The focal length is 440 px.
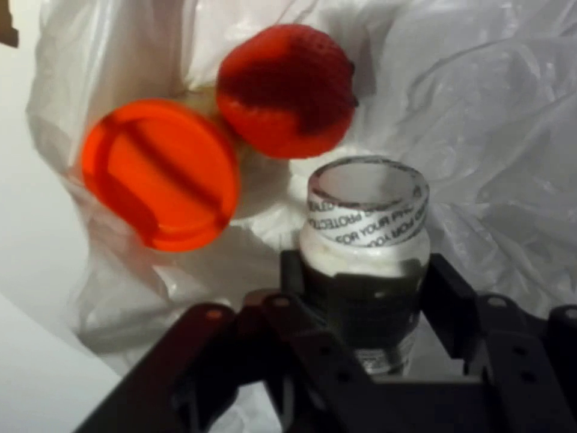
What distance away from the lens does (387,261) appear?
137 mm

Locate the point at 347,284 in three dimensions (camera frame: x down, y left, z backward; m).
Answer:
(0.022, -0.019, -0.141)

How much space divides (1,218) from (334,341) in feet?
0.71

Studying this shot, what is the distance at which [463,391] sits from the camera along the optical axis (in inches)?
3.68

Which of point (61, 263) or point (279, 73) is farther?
point (61, 263)

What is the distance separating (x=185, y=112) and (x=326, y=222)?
54 millimetres

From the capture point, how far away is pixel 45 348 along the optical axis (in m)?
0.29

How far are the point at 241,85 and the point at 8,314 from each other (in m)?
0.24

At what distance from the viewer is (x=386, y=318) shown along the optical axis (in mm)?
146

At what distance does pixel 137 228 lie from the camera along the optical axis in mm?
147

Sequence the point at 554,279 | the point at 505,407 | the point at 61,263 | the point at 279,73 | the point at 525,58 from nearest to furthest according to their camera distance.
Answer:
the point at 505,407, the point at 279,73, the point at 525,58, the point at 554,279, the point at 61,263

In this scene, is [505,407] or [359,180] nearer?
[505,407]

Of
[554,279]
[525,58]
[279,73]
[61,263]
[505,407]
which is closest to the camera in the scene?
[505,407]

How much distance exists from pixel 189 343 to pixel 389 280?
6.6 cm

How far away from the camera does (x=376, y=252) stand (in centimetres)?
13.5

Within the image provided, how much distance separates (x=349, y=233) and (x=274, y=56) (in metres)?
0.06

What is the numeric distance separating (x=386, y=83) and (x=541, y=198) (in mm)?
78

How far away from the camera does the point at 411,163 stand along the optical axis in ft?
0.58

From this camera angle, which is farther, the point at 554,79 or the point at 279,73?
the point at 554,79

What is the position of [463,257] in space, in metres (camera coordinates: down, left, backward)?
(0.018, -0.076, -0.194)

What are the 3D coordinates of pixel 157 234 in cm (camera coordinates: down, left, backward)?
(0.6, 4.4, -14.8)

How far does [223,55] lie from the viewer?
164 mm

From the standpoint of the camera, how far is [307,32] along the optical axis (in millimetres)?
139
